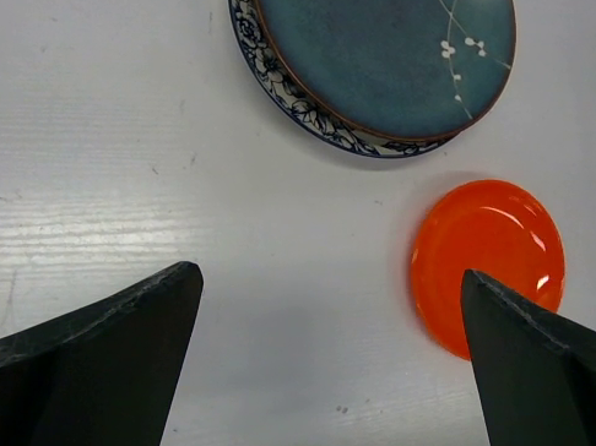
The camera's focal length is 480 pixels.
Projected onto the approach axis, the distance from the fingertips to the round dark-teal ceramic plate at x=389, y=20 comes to 26.8 cm.
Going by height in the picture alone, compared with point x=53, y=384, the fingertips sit higher.
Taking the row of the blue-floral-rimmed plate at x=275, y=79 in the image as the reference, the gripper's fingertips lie below it.
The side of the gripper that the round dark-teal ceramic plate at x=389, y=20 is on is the right.
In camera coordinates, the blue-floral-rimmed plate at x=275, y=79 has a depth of 32.2 cm.
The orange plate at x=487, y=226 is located 28.8 cm from the end effector's fingertips.
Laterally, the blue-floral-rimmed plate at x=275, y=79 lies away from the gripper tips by 4.4 cm left.
